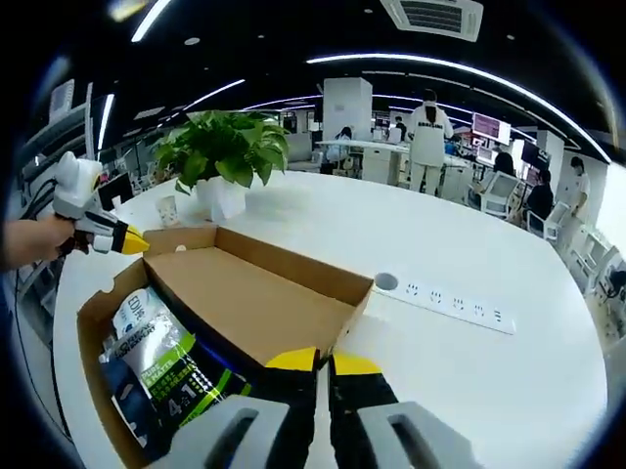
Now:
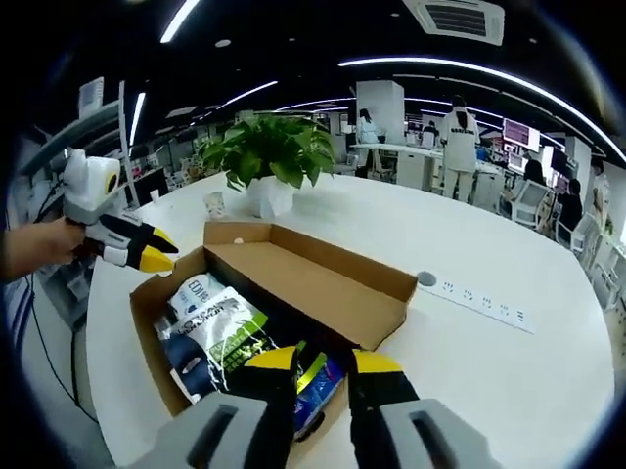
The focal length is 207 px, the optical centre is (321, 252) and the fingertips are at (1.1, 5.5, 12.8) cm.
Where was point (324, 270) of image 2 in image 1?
[271, 276]
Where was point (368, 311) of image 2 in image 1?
[313, 320]
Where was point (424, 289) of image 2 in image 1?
[382, 293]
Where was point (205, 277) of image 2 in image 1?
[144, 293]
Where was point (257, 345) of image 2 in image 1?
[185, 371]
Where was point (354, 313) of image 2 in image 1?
[297, 323]
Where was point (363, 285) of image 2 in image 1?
[312, 291]
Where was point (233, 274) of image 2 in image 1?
[166, 289]
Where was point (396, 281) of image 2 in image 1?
[349, 285]
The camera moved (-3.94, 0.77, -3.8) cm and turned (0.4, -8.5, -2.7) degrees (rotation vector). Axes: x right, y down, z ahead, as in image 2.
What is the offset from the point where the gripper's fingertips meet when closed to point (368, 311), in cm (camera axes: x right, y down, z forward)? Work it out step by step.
In image 1: (313, 320)
Lens distortion: too large to triangulate
Depth ≈ 22.5 cm
Right of the camera ≈ 5.3 cm
Down from the camera ≈ 6.7 cm
From the fingertips = (right, down, depth) - fingertips = (5.3, 6.7, 22.5) - (1.1, 5.5, 12.8) = (4.2, 1.2, 9.7) cm
Between the fingers? no
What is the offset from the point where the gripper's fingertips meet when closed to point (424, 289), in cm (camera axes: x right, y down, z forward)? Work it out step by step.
In image 1: (382, 293)
Lens distortion: too large to triangulate
Depth ≈ 31.7 cm
Right of the camera ≈ 17.4 cm
Down from the camera ≈ 6.3 cm
From the fingertips = (right, down, depth) - fingertips = (17.4, 6.3, 31.7) - (1.1, 5.5, 12.8) = (16.3, 0.8, 18.9) cm
Between the fingers? no
